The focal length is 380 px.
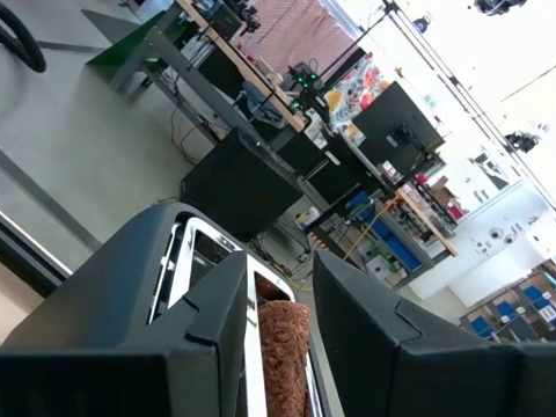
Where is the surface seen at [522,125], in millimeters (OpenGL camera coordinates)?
(2274, 771, -3622)

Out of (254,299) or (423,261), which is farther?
(423,261)

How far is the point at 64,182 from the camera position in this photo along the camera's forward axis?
167.1 cm

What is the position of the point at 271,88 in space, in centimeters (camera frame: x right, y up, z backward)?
(-3.9, 67.0, -210.9)

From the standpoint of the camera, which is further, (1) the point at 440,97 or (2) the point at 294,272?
(1) the point at 440,97

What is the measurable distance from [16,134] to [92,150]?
416 mm

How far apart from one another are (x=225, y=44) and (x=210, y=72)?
0.37 m

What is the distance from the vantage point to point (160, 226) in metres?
0.18

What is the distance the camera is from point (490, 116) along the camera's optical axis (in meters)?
3.60

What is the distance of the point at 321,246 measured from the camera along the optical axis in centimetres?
353.6

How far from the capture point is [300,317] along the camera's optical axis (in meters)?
0.21

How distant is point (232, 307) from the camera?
0.07 metres

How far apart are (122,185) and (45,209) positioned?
544mm

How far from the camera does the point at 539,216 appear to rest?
397.1 cm

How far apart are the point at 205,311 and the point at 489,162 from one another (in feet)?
14.08

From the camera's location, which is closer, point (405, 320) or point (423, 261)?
point (405, 320)

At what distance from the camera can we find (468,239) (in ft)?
13.56

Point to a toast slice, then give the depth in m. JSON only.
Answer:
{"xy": [278, 359], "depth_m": 0.194}
